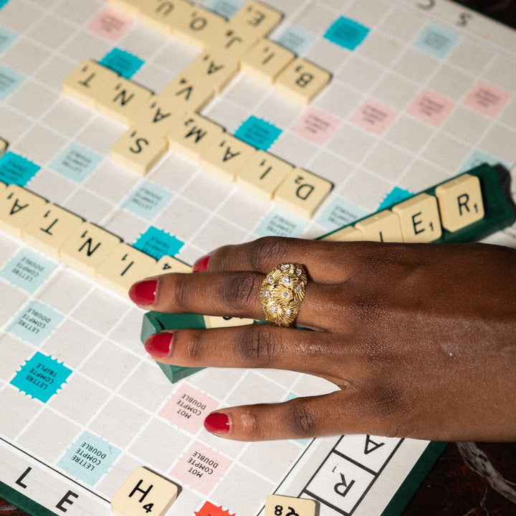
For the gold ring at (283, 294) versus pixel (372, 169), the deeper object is pixel (372, 169).
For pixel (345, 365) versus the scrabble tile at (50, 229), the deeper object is the scrabble tile at (50, 229).
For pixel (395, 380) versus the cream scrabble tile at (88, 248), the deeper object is the cream scrabble tile at (88, 248).
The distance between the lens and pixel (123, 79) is 42.6 cm.
